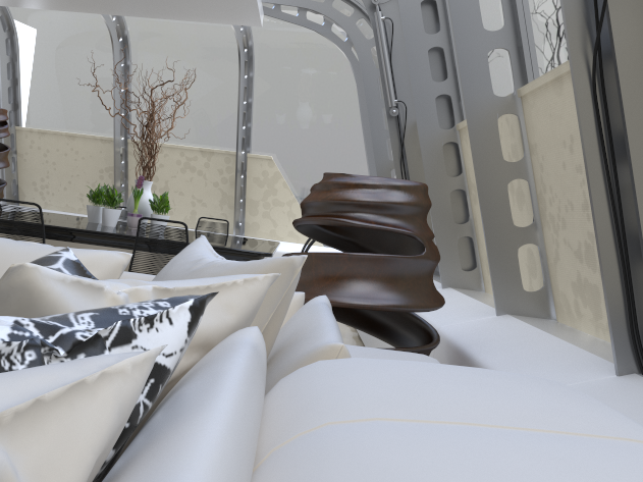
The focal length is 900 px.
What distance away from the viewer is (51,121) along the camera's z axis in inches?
446

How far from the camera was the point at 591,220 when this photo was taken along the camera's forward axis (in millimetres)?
3329

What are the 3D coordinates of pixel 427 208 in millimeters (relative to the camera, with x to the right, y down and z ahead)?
(391, -120, 3334)

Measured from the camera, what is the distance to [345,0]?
8.61 meters

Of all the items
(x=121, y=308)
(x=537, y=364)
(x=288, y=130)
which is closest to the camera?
(x=121, y=308)

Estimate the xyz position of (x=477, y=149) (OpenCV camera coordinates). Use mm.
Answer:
(699, -411, 4057)

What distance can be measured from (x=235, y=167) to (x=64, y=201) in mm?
2487

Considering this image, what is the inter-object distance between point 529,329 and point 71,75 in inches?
346

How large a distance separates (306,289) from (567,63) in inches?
49.0

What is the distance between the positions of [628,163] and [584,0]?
0.47 m

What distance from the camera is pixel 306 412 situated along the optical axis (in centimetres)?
108

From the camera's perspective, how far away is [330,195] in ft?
10.7

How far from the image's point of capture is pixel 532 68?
399 cm

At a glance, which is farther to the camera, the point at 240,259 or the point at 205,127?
the point at 205,127

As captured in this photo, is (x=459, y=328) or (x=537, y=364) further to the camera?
(x=459, y=328)

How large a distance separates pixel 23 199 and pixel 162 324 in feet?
36.7

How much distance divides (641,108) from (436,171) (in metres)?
3.16

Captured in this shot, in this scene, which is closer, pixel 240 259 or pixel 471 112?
pixel 471 112

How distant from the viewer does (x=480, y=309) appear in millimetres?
4408

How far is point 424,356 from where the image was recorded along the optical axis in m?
2.74

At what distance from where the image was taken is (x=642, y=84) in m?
2.44

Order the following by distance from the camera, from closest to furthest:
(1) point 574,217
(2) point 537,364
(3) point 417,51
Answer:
(2) point 537,364, (1) point 574,217, (3) point 417,51

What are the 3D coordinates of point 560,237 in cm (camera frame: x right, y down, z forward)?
(99, -1, 376)
